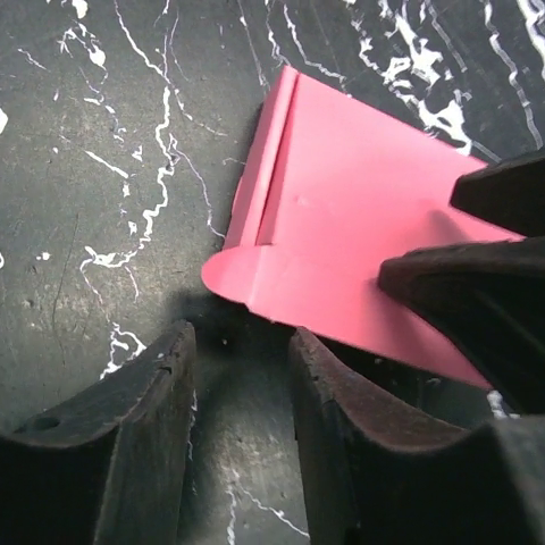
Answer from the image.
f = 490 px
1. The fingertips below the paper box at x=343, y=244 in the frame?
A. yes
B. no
A. yes
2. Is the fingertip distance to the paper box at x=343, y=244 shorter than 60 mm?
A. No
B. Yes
B. Yes
